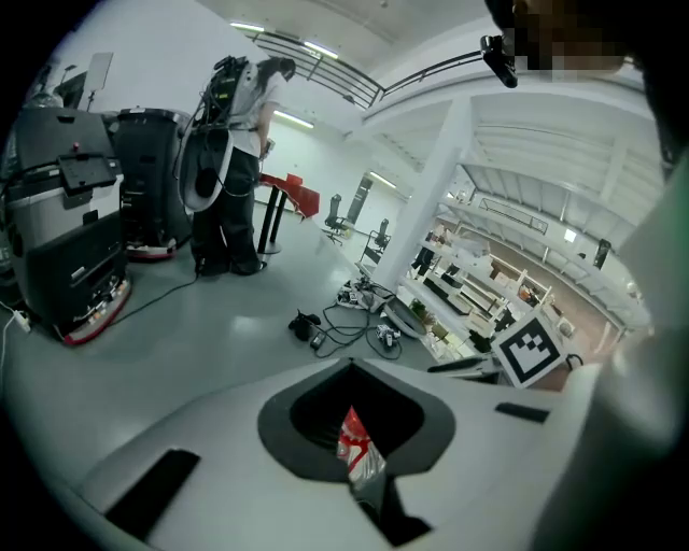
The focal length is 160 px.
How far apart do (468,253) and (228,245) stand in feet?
6.040

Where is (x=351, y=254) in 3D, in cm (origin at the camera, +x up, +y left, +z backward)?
(56.8, -6.9, -387.9)

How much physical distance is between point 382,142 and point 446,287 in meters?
3.475

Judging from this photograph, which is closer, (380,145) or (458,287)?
(458,287)

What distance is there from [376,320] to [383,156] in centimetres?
460.8

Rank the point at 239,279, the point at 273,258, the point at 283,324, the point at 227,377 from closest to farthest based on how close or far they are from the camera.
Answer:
the point at 227,377 → the point at 283,324 → the point at 239,279 → the point at 273,258

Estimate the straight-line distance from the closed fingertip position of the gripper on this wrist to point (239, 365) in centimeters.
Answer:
74.5

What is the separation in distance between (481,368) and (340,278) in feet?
5.409

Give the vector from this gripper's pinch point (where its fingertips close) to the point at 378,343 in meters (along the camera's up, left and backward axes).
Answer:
(-0.398, -0.196, -0.951)

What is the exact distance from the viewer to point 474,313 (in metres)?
1.049

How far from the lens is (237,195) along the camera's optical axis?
31.14 inches

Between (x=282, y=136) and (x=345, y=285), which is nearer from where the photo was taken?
(x=345, y=285)

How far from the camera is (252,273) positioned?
1.184m

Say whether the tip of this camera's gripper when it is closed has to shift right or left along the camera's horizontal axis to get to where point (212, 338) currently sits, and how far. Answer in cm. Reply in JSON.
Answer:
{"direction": "left", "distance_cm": 65.2}

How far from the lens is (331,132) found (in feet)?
11.523

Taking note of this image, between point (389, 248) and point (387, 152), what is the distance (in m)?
3.333

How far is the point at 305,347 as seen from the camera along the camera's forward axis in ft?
2.702

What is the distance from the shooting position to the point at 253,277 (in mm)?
1157

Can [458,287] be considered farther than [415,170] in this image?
No

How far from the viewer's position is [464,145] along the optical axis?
108.8cm

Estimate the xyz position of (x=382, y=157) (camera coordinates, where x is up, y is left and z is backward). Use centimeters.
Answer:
(349.4, -98.4, -403.0)

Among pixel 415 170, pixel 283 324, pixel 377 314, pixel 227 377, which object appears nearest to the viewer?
pixel 227 377

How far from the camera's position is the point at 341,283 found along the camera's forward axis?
1.672m

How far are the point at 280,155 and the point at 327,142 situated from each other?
1.313m

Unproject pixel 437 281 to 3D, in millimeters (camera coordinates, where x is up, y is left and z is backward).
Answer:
(-34, -918, -1559)

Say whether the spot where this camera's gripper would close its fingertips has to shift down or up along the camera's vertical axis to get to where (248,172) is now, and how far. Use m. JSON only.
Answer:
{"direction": "up", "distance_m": 0.669}

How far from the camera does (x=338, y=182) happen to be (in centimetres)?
433.9
